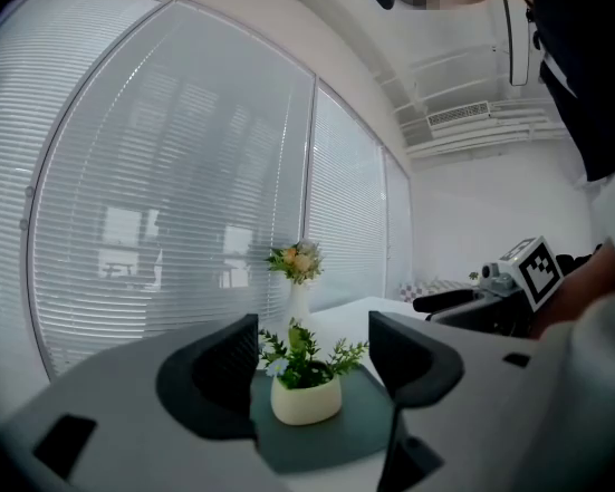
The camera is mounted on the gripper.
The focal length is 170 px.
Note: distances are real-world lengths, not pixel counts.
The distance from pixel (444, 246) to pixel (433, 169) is 1.292 metres.
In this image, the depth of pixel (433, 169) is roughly 2.183 metres.
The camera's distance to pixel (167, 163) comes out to 0.441 metres.
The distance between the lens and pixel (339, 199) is 1.048 metres.
